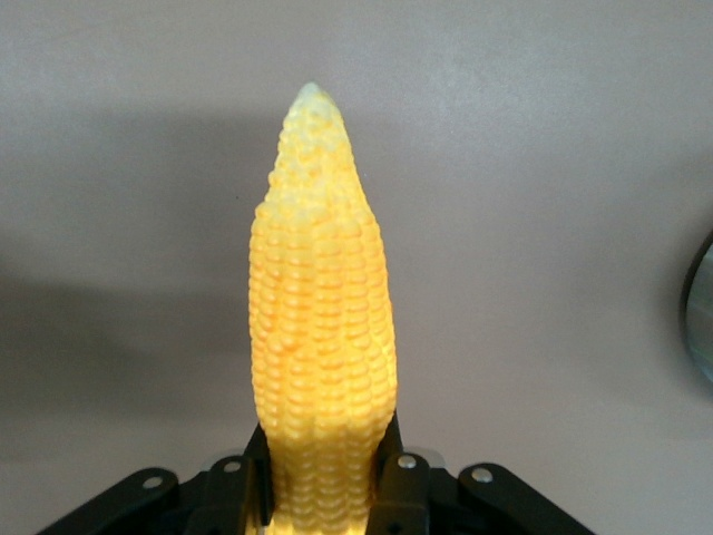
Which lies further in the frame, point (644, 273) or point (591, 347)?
point (591, 347)

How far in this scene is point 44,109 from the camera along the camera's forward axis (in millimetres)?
315

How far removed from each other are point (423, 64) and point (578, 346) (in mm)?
275

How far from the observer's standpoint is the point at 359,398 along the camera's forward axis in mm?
119

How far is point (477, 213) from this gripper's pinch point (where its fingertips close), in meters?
0.231

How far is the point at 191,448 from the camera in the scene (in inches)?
16.78

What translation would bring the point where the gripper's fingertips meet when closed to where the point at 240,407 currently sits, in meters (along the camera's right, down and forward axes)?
(-0.103, 0.072, 0.245)

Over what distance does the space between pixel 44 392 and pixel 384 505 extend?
440 millimetres

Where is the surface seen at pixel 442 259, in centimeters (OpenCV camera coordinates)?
(6.9, -0.8, 35.6)

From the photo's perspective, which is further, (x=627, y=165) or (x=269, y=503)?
(x=627, y=165)

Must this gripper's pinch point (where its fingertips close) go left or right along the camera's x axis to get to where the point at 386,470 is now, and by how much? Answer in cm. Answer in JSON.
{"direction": "right", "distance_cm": 1.8}

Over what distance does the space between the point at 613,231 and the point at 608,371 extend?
0.446 ft

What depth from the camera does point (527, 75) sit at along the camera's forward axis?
306mm

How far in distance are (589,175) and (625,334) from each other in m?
0.152

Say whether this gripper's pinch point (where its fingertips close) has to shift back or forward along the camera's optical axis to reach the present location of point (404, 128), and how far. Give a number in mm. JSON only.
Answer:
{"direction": "forward", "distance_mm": 156}

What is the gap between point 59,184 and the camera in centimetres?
33.5

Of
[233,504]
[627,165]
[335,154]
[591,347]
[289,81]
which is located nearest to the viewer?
[233,504]

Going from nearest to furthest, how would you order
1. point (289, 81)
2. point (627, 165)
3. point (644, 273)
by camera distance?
point (289, 81), point (627, 165), point (644, 273)

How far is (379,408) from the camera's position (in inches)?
4.85

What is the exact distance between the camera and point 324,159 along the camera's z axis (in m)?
0.119

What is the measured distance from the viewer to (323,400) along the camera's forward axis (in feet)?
0.384

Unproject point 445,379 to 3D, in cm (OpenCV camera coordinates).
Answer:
(7.9, 10.2, 39.8)

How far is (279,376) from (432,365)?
29.4 cm

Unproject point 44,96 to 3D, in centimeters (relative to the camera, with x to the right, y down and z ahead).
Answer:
(-23.1, -12.6, 31.2)

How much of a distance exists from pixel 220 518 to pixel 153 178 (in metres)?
0.304

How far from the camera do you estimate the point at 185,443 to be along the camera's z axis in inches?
16.69

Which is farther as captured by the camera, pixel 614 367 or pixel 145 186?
pixel 614 367
